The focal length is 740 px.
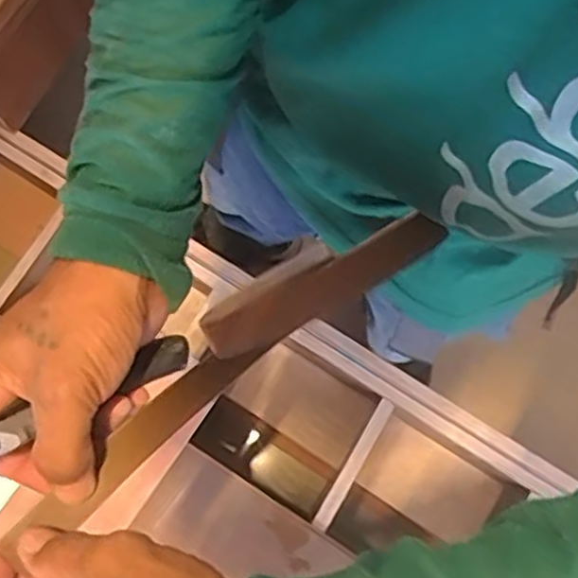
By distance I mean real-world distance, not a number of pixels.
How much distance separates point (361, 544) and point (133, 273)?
1035 millimetres

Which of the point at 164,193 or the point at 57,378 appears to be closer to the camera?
the point at 57,378

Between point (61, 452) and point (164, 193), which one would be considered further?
point (164, 193)

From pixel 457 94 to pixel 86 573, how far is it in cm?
25.1

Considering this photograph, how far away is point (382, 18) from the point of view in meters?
0.304

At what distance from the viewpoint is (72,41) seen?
104.7cm

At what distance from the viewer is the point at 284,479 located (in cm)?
128.4

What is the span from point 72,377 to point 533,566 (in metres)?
0.202

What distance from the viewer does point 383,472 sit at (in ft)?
3.694

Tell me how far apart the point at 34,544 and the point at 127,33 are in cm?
24.6

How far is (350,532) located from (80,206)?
3.447ft

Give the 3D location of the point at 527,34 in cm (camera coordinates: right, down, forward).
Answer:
(8.4, -9.1, 26.0)

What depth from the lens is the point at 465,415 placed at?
0.995 meters

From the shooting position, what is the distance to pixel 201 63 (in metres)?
0.370

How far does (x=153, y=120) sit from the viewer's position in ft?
1.170

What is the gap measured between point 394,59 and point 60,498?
0.259 metres

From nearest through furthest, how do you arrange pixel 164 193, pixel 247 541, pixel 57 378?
pixel 57 378
pixel 164 193
pixel 247 541

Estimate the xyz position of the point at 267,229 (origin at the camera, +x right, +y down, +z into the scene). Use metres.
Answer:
(-0.022, -0.059, 0.711)

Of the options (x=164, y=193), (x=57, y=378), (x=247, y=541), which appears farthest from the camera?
(x=247, y=541)

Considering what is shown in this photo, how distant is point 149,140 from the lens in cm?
36.0

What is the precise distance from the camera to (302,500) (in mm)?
1288

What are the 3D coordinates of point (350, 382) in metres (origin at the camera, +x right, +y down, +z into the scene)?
(0.082, 0.125, 1.024)
